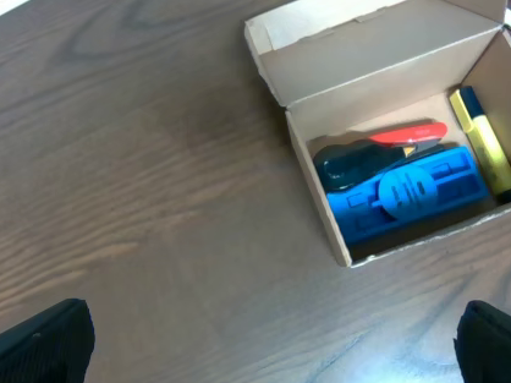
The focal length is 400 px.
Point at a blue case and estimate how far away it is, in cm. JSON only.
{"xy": [434, 185], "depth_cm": 36.8}
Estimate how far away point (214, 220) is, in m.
0.412
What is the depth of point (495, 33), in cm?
32.4
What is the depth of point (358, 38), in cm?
38.1
